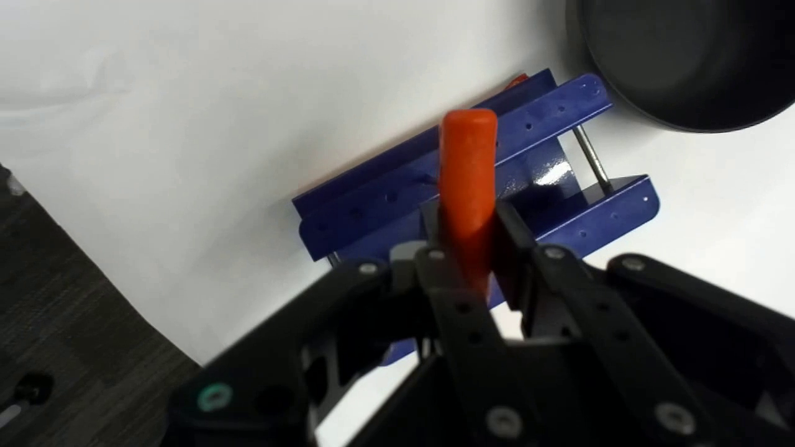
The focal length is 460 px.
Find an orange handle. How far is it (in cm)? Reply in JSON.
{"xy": [469, 162], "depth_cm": 14.6}
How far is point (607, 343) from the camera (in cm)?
8.5
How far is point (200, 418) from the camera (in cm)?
7.4
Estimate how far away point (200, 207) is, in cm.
31.0
